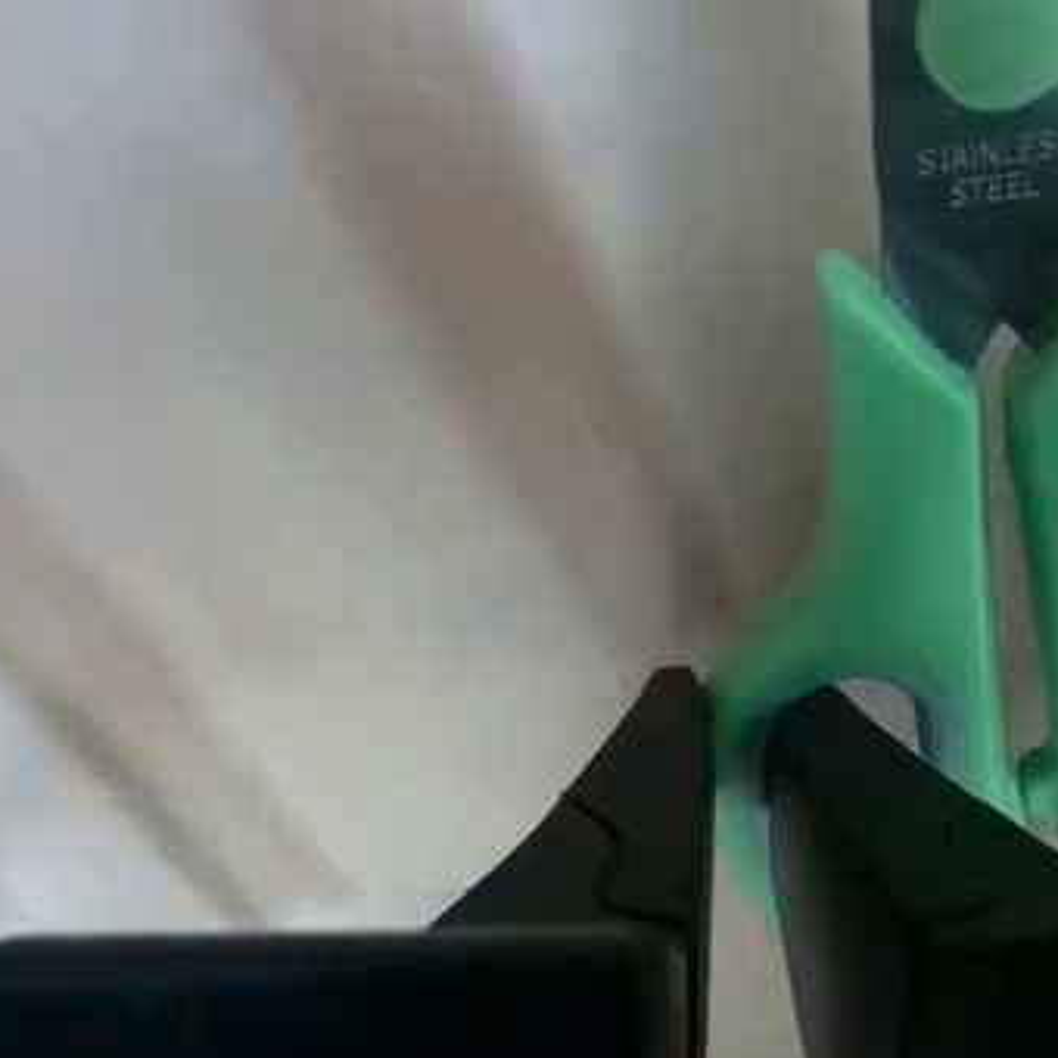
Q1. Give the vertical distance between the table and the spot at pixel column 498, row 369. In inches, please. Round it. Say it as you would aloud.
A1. Zero inches.

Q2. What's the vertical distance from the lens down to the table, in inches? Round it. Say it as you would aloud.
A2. Four inches.

